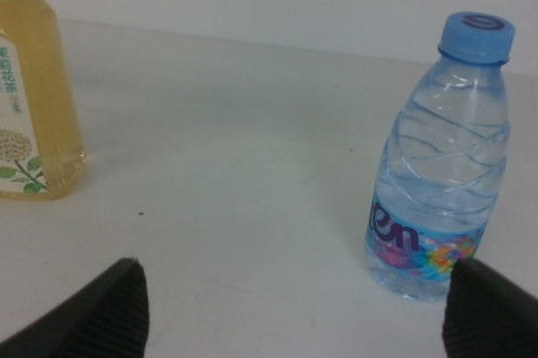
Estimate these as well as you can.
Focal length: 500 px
Question: Do we move right or left to line up with the tea bottle? Tell me briefly.
Answer: Looks like left.

Question: I want to know how far the tea bottle is from the camera. Tell me briefly.
Answer: It's 30.2 centimeters away.

